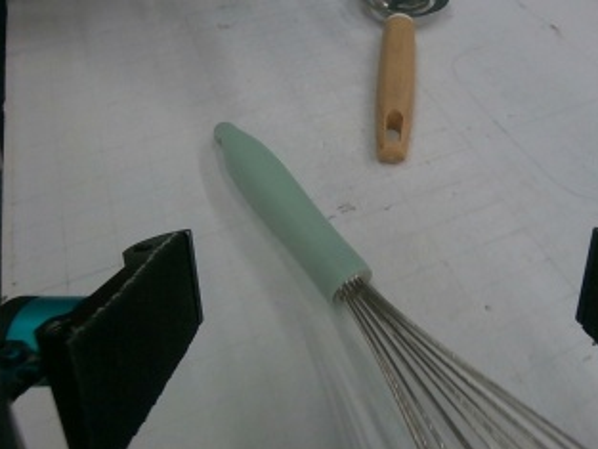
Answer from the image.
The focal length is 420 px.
To end up at the whisk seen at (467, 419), should the pale green handle be nudged left or right?
Answer: right
Say whether the pale green handle appears up or down from the whisk in the image.
Answer: up
Check this for me: is the pale green handle wider than 0.05 m?
Answer: No
